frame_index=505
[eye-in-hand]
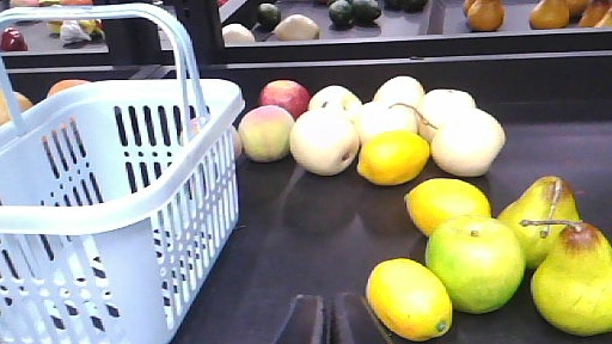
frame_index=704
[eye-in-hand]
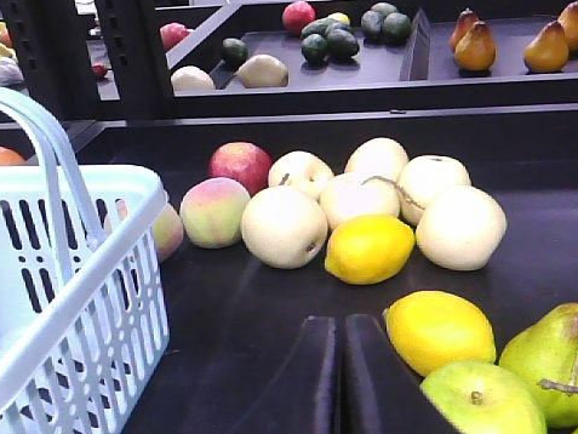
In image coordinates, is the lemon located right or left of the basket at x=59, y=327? right
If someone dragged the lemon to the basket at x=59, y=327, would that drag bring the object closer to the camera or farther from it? closer
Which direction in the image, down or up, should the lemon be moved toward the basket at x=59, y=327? down
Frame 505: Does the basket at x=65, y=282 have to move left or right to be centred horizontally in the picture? right
